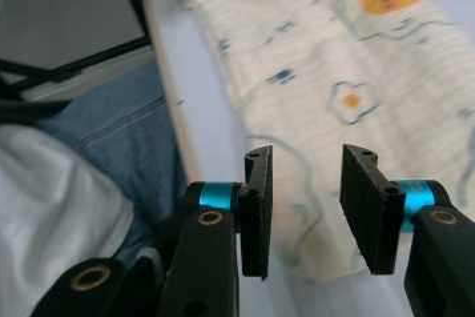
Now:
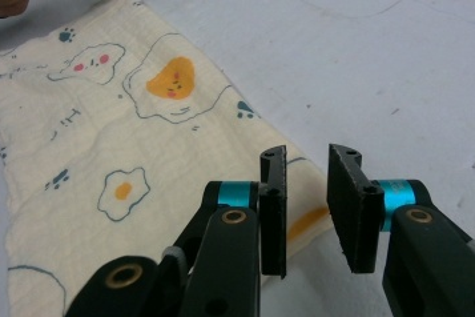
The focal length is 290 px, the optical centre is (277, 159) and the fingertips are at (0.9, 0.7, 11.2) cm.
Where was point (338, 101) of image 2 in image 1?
out of view
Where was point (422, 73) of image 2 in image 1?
out of view
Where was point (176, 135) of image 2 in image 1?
[399, 51]
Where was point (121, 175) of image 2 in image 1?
[348, 87]
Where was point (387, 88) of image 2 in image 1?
out of view
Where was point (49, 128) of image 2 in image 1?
[263, 33]
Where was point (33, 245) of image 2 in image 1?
[272, 124]
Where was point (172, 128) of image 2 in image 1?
[394, 45]
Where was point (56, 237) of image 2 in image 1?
[292, 123]
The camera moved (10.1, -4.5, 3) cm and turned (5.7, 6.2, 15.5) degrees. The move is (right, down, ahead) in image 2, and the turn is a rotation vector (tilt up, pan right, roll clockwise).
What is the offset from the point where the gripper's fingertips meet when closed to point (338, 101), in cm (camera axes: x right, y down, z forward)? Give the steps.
Same point in image 1: out of view, so can't triangulate
Estimated depth ≈ 15.4 cm
Right of the camera = (x − centre x) × depth / focal length = (338 − 277) × 15.4 / 290 = 3.2 cm
Down from the camera = (y − centre y) × depth / focal length = (101 − 159) × 15.4 / 290 = -3.1 cm
From the fingertips = (right, down, depth) − fingertips = (3.2, -3.1, 15.4) − (0.9, 0.7, 11.2) = (2.3, -3.8, 4.2) cm
Would the fingertips close on that exact spot? no
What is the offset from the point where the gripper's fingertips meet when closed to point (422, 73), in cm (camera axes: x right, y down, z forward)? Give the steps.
Same point in image 1: out of view, so can't triangulate
Estimated depth ≈ 15.1 cm
Right of the camera = (x − centre x) × depth / focal length = (422 − 277) × 15.1 / 290 = 7.5 cm
Down from the camera = (y − centre y) × depth / focal length = (73 − 159) × 15.1 / 290 = -4.5 cm
From the fingertips = (right, down, depth) − fingertips = (7.5, -4.5, 15.1) − (0.9, 0.7, 11.2) = (6.6, -5.2, 3.9) cm
Would the fingertips close on that exact spot? no
